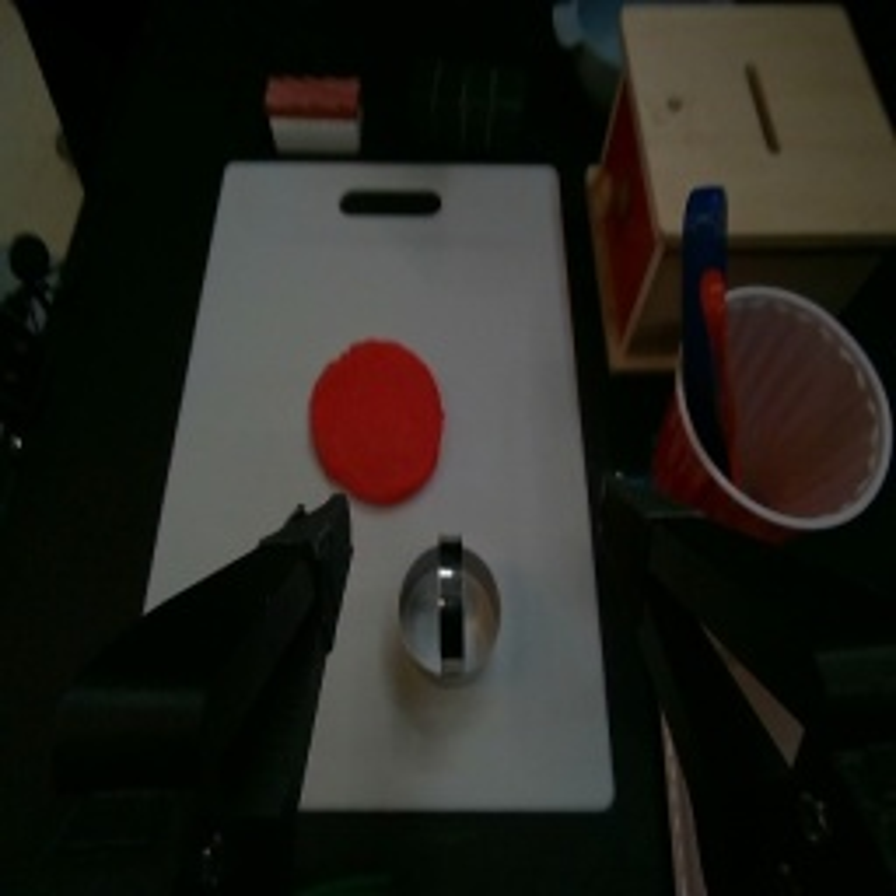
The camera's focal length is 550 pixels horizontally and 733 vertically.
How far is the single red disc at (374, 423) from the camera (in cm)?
35.6
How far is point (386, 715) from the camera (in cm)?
30.4
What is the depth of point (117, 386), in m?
0.371
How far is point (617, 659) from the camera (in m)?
0.319
